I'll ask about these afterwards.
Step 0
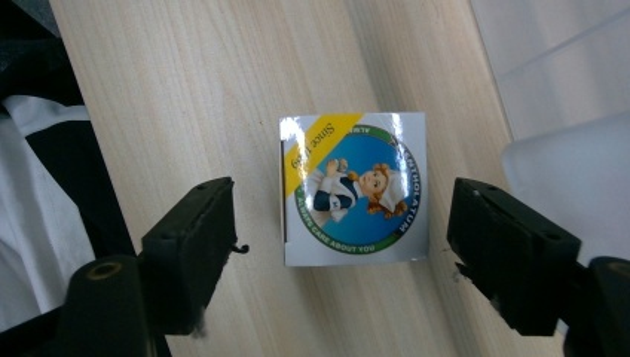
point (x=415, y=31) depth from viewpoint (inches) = 6.4
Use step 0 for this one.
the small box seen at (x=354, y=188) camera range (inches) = 4.5
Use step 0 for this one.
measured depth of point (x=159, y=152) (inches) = 6.3
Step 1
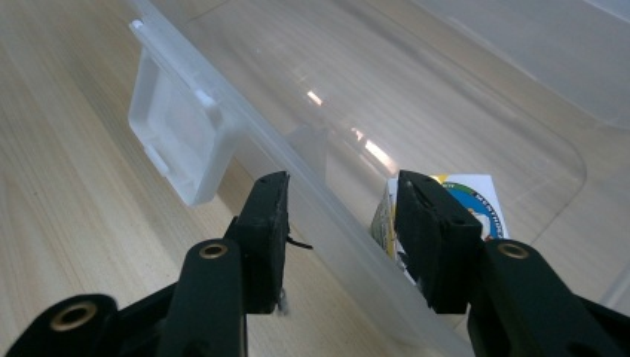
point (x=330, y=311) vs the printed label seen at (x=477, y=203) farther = point (x=330, y=311)
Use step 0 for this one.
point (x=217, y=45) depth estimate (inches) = 6.3
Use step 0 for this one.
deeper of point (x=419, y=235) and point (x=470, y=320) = point (x=470, y=320)
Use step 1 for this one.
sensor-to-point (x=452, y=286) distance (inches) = 3.0
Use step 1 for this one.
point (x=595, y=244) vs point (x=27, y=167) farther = point (x=27, y=167)
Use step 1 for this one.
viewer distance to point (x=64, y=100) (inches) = 9.7
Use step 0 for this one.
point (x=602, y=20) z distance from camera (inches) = 6.4
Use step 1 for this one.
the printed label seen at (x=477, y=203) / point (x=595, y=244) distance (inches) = 4.7
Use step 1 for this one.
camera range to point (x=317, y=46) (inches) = 10.4
